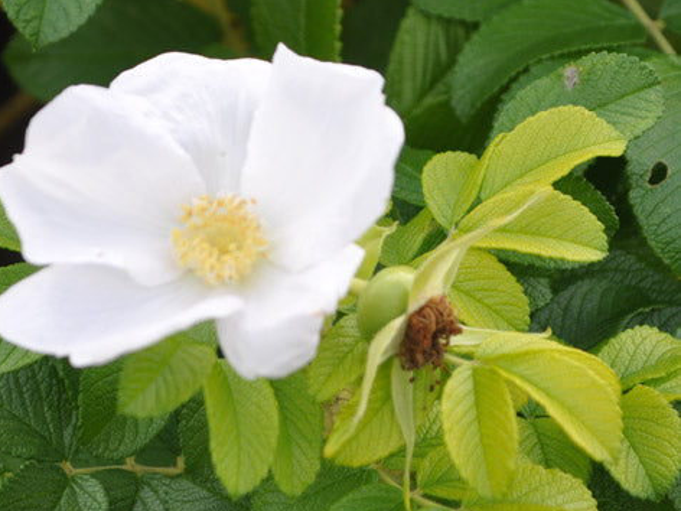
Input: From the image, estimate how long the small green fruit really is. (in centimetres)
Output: 1.3 centimetres
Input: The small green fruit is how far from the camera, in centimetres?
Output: 29.4 centimetres
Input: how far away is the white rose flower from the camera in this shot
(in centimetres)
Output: 31.3 centimetres
